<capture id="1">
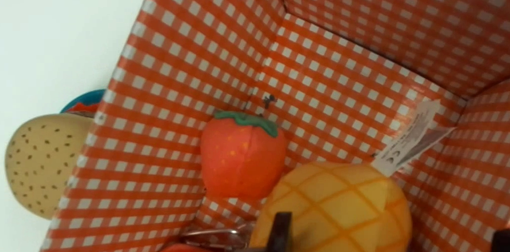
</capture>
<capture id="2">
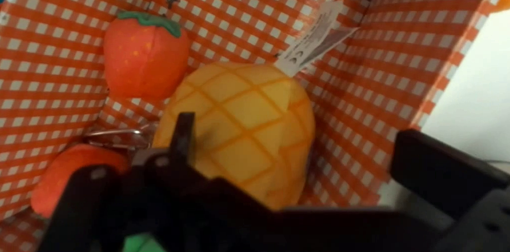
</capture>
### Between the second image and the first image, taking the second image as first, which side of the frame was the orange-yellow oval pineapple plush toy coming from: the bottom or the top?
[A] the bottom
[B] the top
[B] the top

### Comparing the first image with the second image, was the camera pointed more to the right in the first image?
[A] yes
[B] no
[B] no

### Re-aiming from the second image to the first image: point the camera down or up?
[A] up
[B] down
[A] up

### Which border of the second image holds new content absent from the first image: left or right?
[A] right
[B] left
[A] right

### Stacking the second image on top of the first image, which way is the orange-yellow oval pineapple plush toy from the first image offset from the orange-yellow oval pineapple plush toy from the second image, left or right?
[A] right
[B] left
[A] right

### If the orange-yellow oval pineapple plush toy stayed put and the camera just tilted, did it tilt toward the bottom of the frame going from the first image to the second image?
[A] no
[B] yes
[B] yes

